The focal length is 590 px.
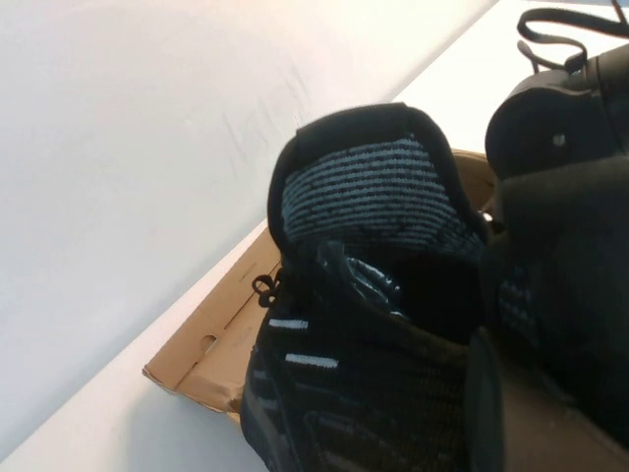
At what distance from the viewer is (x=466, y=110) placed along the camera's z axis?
81.9 centimetres

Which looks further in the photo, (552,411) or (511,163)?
(511,163)

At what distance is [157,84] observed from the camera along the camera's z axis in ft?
2.11

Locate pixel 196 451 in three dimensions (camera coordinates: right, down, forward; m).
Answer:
(-0.116, 0.204, 0.604)

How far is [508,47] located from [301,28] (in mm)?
333

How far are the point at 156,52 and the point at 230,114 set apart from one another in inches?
4.85

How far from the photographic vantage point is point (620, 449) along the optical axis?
70 mm

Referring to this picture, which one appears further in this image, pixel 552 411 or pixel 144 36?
pixel 144 36

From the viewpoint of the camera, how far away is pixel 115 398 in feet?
2.29

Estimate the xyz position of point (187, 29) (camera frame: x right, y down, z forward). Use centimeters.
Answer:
(-13.2, -23.4, 64.0)

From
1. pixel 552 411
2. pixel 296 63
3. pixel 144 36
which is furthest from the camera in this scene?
pixel 296 63

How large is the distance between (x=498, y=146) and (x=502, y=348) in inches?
9.87

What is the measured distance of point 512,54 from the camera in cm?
86.8

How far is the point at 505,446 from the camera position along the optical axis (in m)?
0.07

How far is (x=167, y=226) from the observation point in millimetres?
730

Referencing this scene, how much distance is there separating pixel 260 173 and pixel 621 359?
72.6 centimetres

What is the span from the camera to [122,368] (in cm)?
72.9

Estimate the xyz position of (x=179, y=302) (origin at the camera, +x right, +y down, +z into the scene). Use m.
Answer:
(-0.172, 0.069, 0.778)

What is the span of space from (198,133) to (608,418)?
0.66 m

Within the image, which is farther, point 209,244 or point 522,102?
point 209,244

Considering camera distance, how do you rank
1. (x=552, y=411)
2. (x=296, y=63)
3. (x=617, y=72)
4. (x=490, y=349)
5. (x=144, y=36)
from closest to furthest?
(x=552, y=411) → (x=490, y=349) → (x=617, y=72) → (x=144, y=36) → (x=296, y=63)

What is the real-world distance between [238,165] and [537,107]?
0.50 meters

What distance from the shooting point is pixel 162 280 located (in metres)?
0.76
